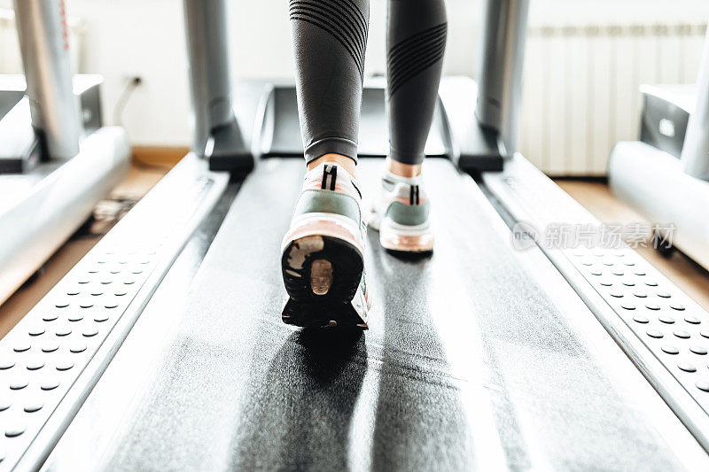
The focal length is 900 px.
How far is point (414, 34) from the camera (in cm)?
114.1
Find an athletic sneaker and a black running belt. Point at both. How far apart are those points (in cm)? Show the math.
Athletic sneaker: pixel (325, 253), depth ≈ 89.2 cm
Black running belt: pixel (381, 381), depth ≈ 97.1 cm
Offset in the image plane ≈ 15.2 cm
Depth offset = 97.1 - 89.2 = 7.9 cm
Straight-line distance = √(offset in the image plane² + depth offset²) = √(15.2² + 7.9²) = 17.1 cm
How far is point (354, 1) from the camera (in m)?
0.995
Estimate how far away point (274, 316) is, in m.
1.114
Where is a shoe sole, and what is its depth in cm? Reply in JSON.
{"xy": [322, 281], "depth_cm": 92.5}
